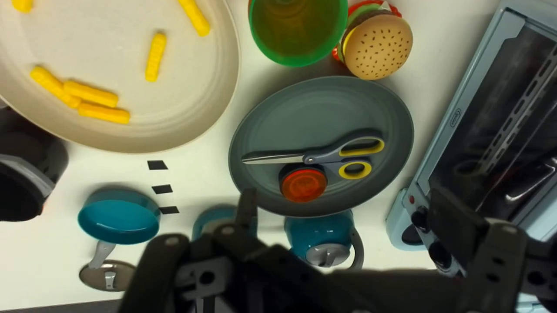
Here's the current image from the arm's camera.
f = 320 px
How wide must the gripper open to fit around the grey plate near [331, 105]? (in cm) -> around 24.7 cm
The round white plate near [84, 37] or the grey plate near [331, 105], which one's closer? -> the round white plate
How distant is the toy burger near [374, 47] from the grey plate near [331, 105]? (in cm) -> around 11.1 cm
